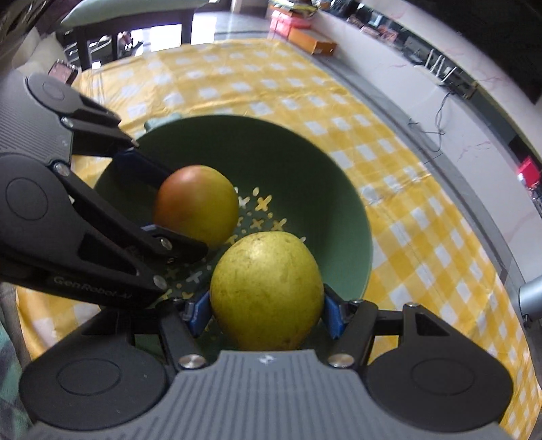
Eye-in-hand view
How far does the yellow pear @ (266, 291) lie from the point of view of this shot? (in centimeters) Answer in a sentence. In this image, the depth of the yellow pear @ (266, 291) is roughly 10.2 cm.
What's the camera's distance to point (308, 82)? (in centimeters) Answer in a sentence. From the viewpoint of this photo, point (308, 82) is 41.5 cm away.
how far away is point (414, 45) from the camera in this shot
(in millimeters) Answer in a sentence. The depth of point (414, 45) is 1175 mm.
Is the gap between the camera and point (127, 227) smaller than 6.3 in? yes
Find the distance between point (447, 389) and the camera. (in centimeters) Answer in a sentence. The camera is separated from point (447, 389) by 3.8 cm.
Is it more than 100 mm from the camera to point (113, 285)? no
